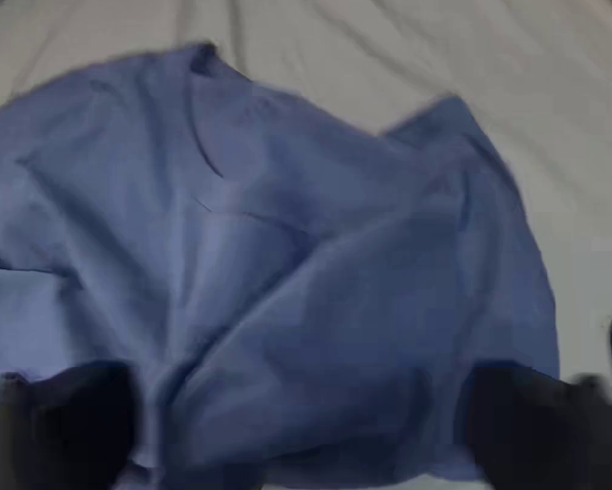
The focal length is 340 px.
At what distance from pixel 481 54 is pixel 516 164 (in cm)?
8.7

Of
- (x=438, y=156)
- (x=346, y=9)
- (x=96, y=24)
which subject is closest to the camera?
(x=438, y=156)

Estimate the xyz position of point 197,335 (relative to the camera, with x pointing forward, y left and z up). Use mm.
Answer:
(181, 59, -51)

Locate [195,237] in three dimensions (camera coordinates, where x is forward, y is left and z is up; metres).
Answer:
(0.206, 0.068, 0.004)

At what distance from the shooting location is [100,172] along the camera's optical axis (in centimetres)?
21.9

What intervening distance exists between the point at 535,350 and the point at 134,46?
0.386m

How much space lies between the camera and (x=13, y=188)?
0.739ft

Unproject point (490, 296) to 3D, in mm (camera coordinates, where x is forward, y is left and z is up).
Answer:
(173, -102, -31)

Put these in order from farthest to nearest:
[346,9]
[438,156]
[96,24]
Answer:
1. [96,24]
2. [346,9]
3. [438,156]

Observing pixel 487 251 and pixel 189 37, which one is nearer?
pixel 487 251

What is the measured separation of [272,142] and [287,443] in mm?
165

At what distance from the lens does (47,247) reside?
8.97 inches

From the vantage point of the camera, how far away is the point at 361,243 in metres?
0.183

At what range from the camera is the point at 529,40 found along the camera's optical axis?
0.183 m

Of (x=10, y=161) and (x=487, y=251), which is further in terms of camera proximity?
(x=10, y=161)

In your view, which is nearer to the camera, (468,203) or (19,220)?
(468,203)

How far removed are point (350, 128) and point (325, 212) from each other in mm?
51

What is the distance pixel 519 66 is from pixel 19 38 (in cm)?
68.5

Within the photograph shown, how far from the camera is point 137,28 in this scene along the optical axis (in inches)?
10.60

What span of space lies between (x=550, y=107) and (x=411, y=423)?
0.200m

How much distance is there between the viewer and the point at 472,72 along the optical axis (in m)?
0.182

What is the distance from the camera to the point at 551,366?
0.131m

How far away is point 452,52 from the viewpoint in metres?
0.190
